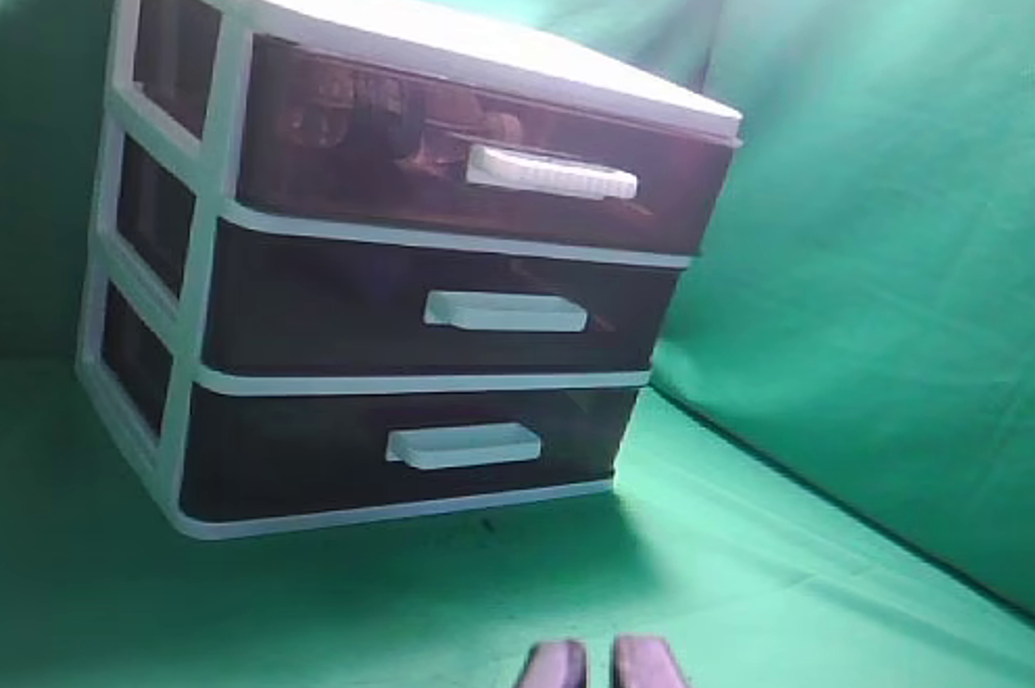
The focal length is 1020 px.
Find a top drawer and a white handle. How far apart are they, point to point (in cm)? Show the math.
Top drawer: pixel (347, 138), depth ≈ 51.1 cm
White handle: pixel (491, 167), depth ≈ 55.1 cm
Gap in the image plane ≈ 6.8 cm
Depth gap = 55.1 - 51.1 = 4.0 cm
Straight-line distance = sqrt(gap in the image plane^2 + depth gap^2) = sqrt(6.8^2 + 4.0^2) = 7.9 cm
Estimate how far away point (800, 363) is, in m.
0.888
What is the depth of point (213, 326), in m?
0.532
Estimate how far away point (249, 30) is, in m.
0.473
